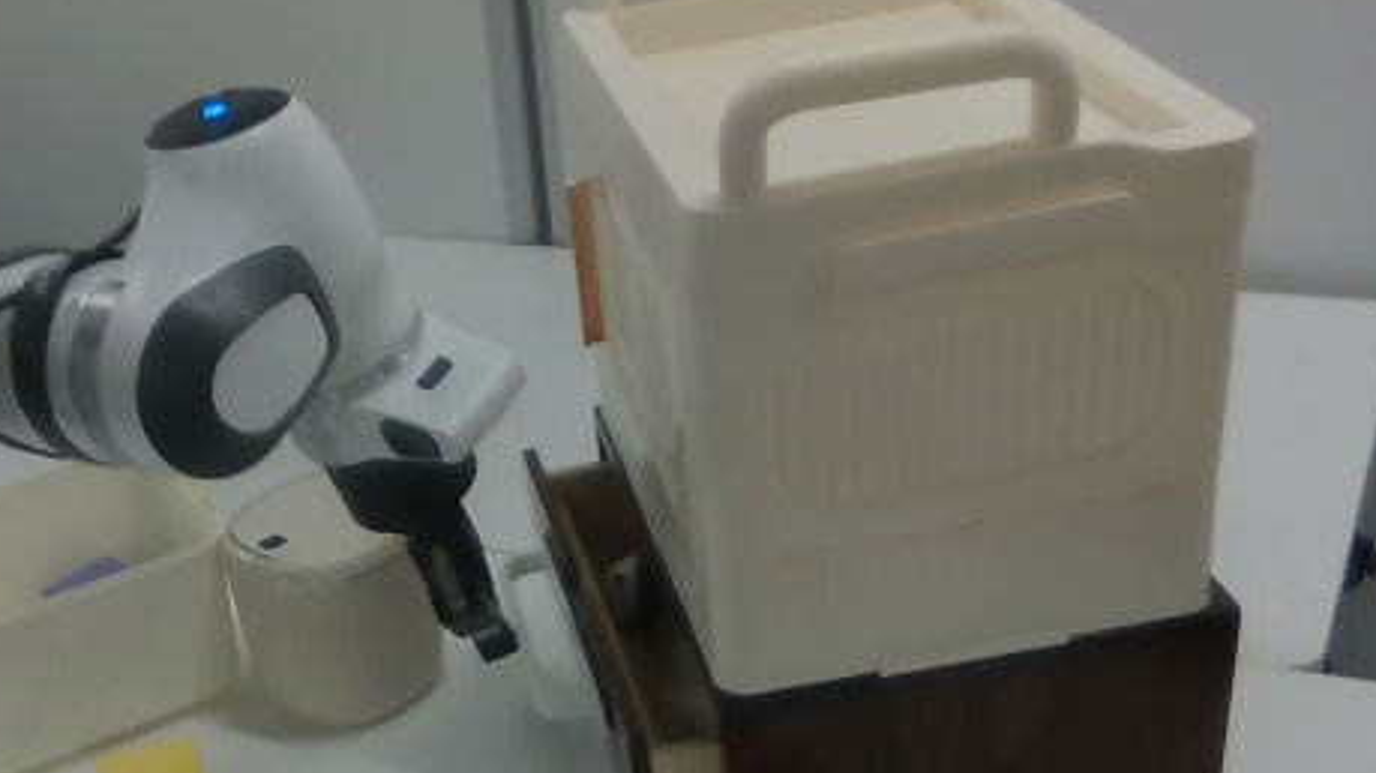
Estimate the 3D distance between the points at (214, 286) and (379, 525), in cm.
19.2
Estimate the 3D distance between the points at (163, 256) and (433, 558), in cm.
23.4
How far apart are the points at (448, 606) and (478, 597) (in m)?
0.016
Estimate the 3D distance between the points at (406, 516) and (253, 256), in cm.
18.1
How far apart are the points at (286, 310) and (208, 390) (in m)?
0.053
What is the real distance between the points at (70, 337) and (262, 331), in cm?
8.7
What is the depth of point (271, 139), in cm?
79.8
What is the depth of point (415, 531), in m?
0.942
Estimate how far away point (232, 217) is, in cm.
79.6
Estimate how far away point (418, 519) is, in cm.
93.7
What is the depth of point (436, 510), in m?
0.937
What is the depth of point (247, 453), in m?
0.812
